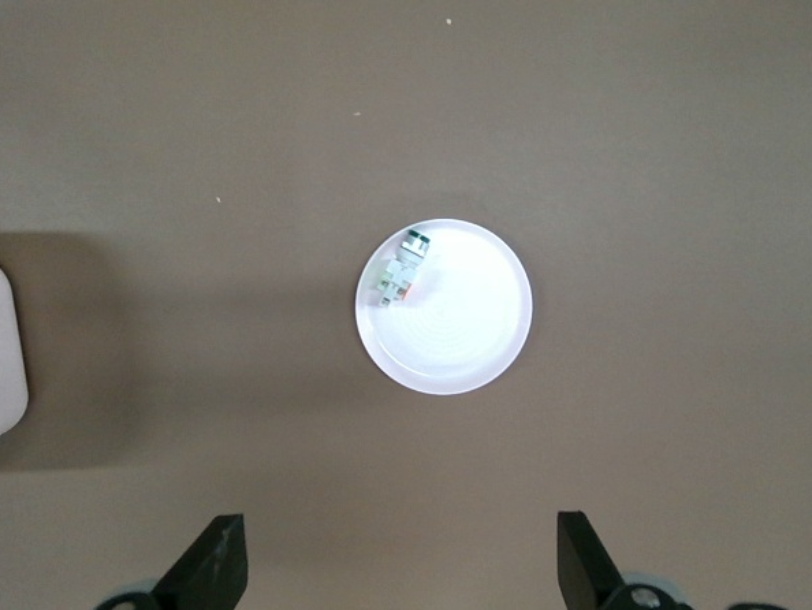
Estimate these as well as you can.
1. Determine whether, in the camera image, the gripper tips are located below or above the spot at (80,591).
Above.
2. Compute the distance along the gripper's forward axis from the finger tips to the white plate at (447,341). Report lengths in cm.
About 40.9 centimeters.
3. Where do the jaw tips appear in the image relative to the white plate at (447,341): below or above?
Below.
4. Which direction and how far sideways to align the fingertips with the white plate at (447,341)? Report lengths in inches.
Right 1.1 inches.
